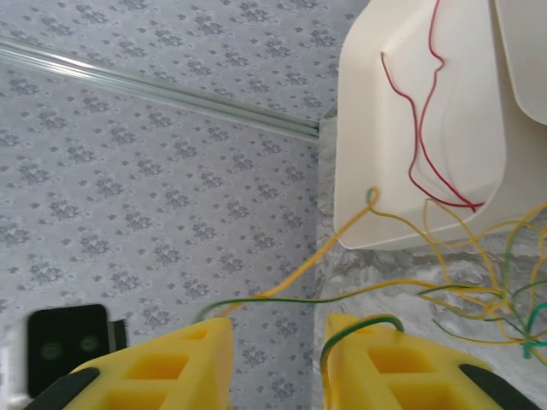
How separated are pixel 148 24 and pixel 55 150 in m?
0.30

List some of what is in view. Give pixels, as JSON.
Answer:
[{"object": "green-yellow strand", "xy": [342, 296]}]

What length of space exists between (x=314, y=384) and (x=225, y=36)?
2.140ft

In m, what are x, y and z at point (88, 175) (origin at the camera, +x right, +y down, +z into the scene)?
(-0.361, -0.058, 0.643)

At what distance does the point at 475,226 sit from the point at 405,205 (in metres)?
0.17

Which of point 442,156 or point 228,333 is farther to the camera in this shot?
point 442,156

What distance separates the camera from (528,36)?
0.880 feet

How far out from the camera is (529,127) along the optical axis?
0.26 m

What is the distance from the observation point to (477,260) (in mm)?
338

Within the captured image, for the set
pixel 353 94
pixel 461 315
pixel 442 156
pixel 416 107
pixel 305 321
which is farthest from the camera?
pixel 305 321

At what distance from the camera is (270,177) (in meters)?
0.78

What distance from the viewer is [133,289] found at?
0.61 metres

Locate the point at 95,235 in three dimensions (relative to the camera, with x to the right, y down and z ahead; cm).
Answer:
(-33.3, 5.6, 61.5)

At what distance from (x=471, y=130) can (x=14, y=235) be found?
712mm

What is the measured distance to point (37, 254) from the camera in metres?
0.57

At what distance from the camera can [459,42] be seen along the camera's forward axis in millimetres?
405

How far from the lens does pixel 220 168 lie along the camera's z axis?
2.439 ft

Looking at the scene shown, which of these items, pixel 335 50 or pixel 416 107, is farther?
pixel 335 50
